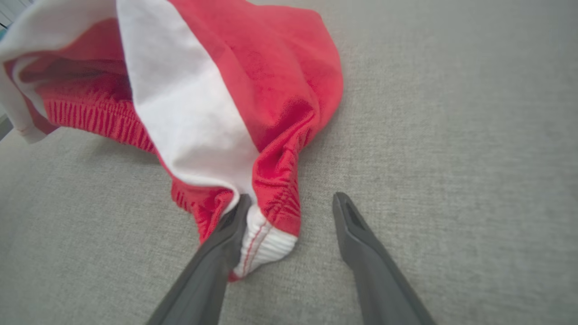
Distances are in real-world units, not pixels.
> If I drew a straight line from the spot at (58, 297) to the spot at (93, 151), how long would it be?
Estimated: 120 millimeters.
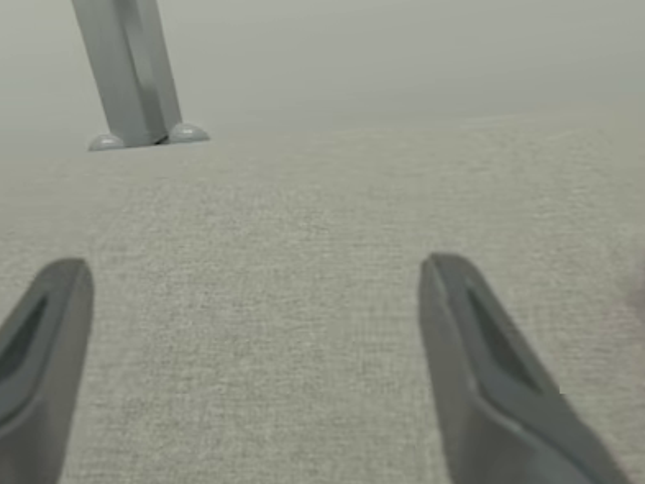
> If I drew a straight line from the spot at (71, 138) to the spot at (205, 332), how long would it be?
Estimated: 513 millimeters.
